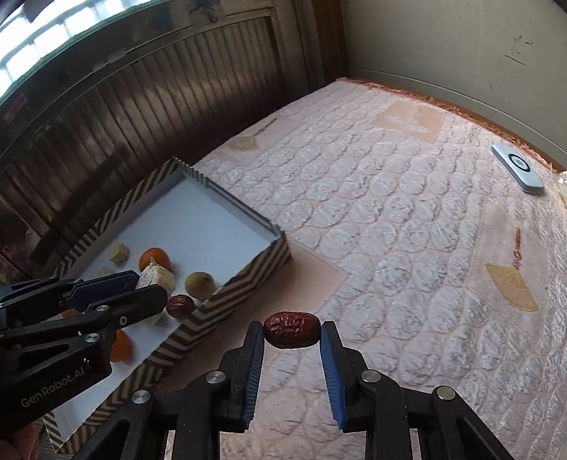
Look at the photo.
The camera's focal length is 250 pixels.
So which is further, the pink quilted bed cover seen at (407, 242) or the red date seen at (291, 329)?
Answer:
the pink quilted bed cover
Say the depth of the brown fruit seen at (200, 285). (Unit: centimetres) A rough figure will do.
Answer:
~19 cm
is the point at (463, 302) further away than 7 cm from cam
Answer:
yes
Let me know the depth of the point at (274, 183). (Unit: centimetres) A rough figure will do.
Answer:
~29 cm
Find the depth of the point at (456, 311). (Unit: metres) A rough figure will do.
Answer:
~0.16 m
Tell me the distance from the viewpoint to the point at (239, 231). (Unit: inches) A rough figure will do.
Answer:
~10 in
